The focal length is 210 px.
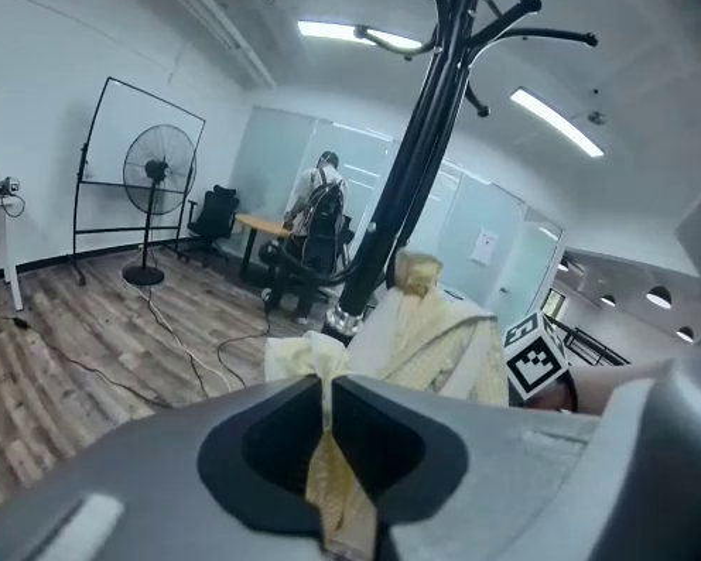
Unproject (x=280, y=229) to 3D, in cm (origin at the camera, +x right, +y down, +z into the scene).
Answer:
(-76.2, -56.1, 220.7)

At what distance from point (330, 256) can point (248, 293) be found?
102.2cm

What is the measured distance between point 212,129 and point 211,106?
0.30m

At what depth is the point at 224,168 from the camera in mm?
2564

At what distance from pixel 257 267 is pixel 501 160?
3.77 m

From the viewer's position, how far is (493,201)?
2610mm

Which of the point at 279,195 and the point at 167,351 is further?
the point at 279,195

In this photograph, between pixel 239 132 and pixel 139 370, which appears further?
pixel 239 132

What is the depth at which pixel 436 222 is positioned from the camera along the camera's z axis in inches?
108.01

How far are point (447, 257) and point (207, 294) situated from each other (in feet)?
9.61

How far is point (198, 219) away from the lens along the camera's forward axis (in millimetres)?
2276

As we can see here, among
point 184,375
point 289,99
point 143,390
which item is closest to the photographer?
point 143,390

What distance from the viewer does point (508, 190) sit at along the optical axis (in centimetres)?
254.2

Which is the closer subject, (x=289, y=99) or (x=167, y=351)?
(x=167, y=351)

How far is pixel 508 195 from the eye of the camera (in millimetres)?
2565

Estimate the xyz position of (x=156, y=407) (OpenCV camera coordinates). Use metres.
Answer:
(-0.890, 0.628, 0.677)

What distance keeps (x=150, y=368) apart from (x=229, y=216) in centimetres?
227.5

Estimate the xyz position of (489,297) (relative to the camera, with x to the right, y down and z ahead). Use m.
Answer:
(2.054, 0.261, 2.925)

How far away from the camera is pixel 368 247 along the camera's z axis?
0.24 m

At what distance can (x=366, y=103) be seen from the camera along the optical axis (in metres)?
2.33

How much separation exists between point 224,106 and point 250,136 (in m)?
0.58

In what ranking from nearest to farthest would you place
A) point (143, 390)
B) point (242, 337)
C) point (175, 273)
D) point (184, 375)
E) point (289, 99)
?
point (143, 390)
point (184, 375)
point (242, 337)
point (175, 273)
point (289, 99)

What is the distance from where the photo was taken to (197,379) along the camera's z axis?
95.0 cm
